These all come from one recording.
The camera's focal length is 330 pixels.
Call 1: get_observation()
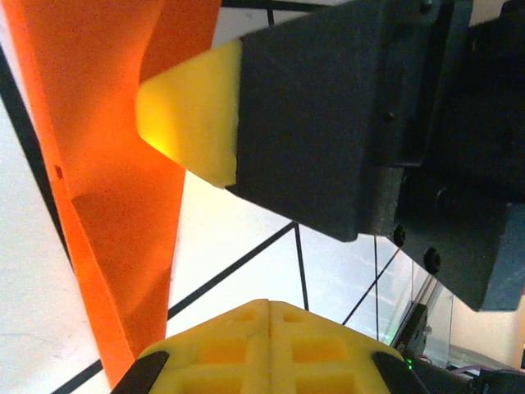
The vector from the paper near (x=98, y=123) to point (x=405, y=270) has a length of 33 centimetres.
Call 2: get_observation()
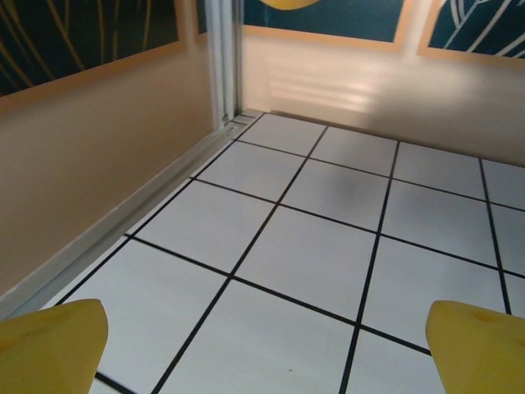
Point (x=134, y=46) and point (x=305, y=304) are 32 centimetres apart.
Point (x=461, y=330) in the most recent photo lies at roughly 8 centimetres from the camera.
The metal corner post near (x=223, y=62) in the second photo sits 49 centimetres from the camera.
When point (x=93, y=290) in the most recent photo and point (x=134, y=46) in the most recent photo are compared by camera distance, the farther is point (x=134, y=46) in the most recent photo.
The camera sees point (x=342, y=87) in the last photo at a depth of 47 centimetres.
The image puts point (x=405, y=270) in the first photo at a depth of 34 centimetres.
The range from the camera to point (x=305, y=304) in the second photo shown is 24 centimetres.
